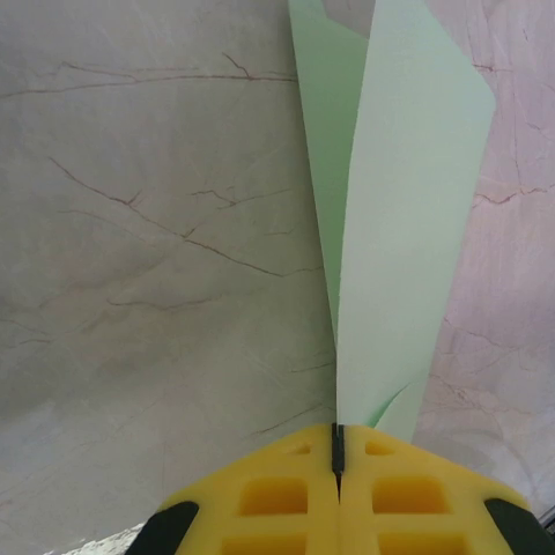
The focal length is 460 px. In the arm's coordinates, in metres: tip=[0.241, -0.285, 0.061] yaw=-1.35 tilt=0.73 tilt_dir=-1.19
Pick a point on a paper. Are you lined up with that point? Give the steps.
Paper: pixel (426, 109)
Going straight down, the gripper lands at: (230, 367)
Error right in the image ≈ 0.067 m
Error up in the image ≈ 0.066 m
Image right, in the arm's axes = (cos(yaw), sin(yaw)) = (cos(-1.35), sin(-1.35)) = (0.219, -0.976)
Image up, in the arm's axes = (-sin(yaw), cos(yaw)) = (0.976, 0.219)
Move = error right * image right + error up * image up = 0.067 * (0.219, -0.976) + 0.066 * (0.976, 0.219) = (0.079, -0.051) m
Target = tip + move = (0.241, -0.285) + (0.079, -0.051) = (0.320, -0.336) m
Length of the move = sqrt(0.079^2 + (-0.051)^2) = 0.094 m
Lined up (within 0.02 m)? 0.094 >= 0.02, so no
